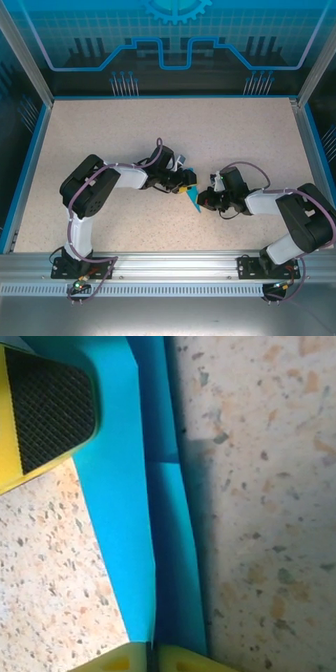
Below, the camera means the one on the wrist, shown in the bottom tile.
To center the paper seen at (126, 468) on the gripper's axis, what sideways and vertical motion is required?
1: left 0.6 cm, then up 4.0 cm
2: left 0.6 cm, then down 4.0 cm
1
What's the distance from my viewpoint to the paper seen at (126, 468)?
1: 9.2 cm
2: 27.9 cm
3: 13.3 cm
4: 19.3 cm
1
